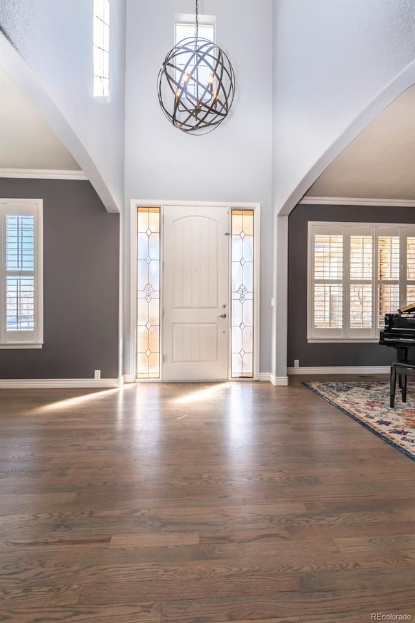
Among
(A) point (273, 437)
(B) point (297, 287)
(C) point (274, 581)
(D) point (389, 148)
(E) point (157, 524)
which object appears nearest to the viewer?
(C) point (274, 581)

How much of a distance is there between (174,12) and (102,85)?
2435 mm

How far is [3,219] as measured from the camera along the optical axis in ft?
15.7

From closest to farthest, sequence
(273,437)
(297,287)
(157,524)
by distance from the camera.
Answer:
(157,524) < (273,437) < (297,287)

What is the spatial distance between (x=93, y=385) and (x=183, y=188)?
3.07 meters

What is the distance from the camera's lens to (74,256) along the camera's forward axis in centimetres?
487

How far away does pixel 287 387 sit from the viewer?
4910mm

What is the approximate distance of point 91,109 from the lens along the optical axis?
3.14m

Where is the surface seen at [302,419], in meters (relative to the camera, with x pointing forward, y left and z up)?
(3.61, -0.97, -1.11)

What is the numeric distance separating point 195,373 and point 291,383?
1410mm

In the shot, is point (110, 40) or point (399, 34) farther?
point (110, 40)

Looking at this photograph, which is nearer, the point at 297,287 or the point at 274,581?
the point at 274,581

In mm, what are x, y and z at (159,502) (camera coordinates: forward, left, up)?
(2102, 285, -1142)

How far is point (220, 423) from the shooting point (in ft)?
11.4

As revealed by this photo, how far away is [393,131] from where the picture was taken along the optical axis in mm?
3479

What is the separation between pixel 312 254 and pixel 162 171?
2.69 metres

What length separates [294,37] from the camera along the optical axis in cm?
408

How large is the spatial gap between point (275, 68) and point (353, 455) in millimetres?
5057

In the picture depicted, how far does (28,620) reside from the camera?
1335mm

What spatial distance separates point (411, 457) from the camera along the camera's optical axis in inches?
107

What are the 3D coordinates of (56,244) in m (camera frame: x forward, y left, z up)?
(4.85, 2.08, 0.93)

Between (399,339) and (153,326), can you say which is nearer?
(399,339)

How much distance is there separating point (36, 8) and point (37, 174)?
3.26 metres
